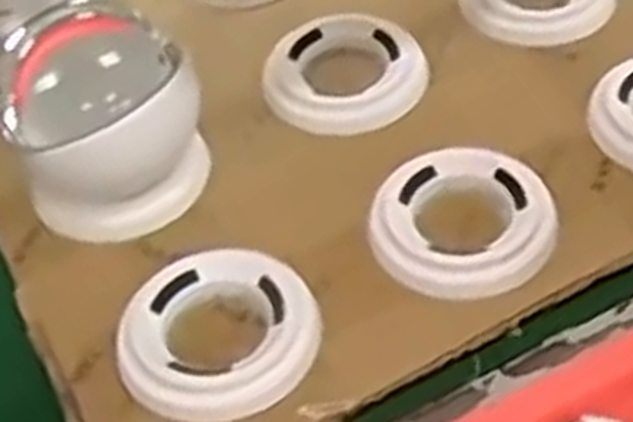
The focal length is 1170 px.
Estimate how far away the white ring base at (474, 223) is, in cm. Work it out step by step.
Edge pixels: (367, 223), (558, 223)
Real span ≈ 7.5 cm
Span in the image = 558 - 367 = 191 px
Depth = focal length × real span / span in the image = 1170 × 7.5 / 191 = 45.9 cm
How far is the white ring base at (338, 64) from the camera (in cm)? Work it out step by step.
Edge pixels: (261, 76), (430, 76)
Real span ≈ 7.5 cm
Span in the image = 430 - 261 = 169 px
Depth = focal length × real span / span in the image = 1170 × 7.5 / 169 = 51.9 cm
